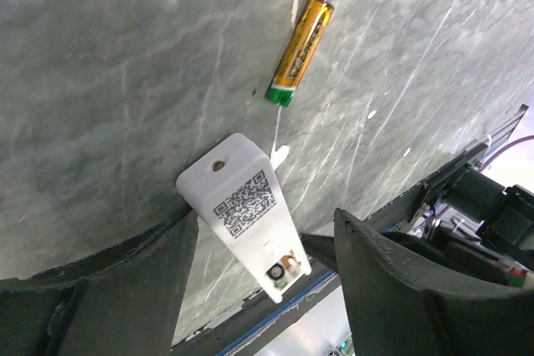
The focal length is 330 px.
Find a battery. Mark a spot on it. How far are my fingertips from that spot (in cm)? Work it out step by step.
Where the fingertips would meet: pixel (263, 214), depth ≈ 14.9 cm
Battery: pixel (318, 10), depth ≈ 12.2 cm
Ahead = object depth − fingertip depth = 12.2 − 14.9 = -2.7 cm
Right of the fingertips ≈ 2.2 cm
Down from the fingertips ≈ -8.0 cm
Straight-line distance = √(ahead² + right² + down²) = √((-2.7)² + 2.2² + (-8.0)²) = 8.7 cm
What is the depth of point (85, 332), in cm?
6.5
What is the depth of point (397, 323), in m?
0.071
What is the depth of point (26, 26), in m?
0.075
